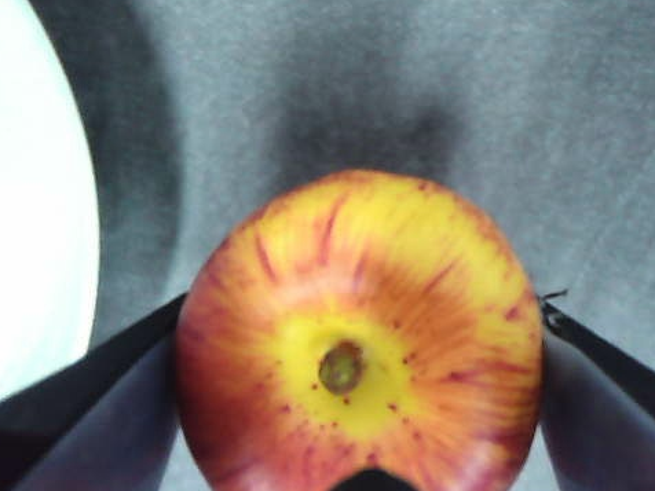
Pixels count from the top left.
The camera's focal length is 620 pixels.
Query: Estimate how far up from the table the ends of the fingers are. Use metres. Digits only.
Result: 0.032
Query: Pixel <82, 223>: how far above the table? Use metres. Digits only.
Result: 0.019
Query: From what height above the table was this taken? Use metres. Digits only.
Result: 0.163
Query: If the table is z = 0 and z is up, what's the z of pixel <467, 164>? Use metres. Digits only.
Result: 0.000
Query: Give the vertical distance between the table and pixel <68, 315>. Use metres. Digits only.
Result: 0.017
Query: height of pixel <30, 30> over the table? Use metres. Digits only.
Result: 0.018
